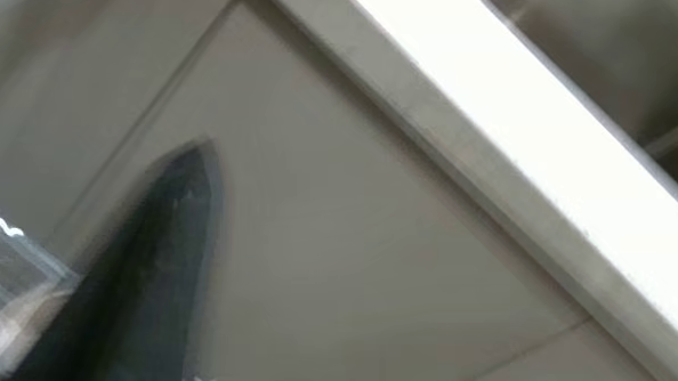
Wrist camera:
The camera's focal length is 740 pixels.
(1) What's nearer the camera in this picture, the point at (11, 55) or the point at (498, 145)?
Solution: the point at (498, 145)
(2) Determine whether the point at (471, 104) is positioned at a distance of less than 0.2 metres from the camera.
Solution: nope
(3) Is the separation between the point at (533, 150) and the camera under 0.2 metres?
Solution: nope
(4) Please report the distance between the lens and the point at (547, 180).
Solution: roughly 0.398 metres
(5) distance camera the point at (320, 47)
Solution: roughly 0.450 metres
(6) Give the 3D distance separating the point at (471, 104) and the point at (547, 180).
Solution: roughly 0.058 metres
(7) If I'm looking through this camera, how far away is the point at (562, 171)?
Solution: roughly 0.407 metres
